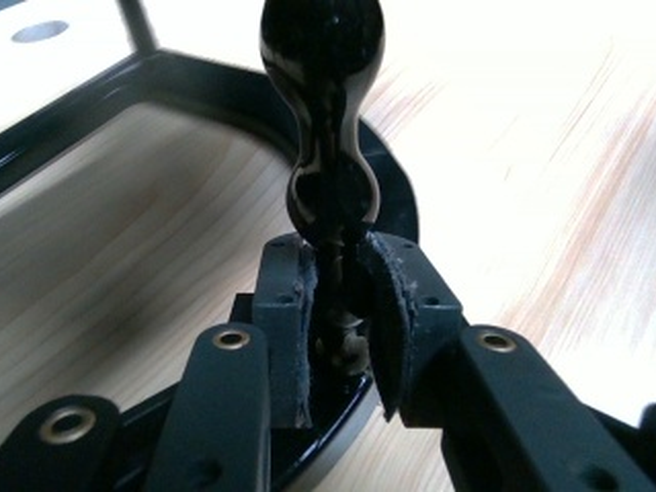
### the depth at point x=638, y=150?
204 mm

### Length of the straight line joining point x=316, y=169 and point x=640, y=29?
287 mm

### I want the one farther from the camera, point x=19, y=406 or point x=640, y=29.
point x=640, y=29

